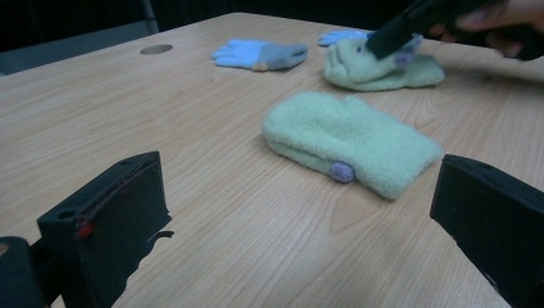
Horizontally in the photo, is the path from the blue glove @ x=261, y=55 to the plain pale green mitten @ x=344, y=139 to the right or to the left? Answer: right
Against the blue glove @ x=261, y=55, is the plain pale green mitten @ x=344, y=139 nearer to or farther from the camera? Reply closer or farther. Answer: closer
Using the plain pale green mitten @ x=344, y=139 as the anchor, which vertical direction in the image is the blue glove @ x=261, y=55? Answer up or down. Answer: up
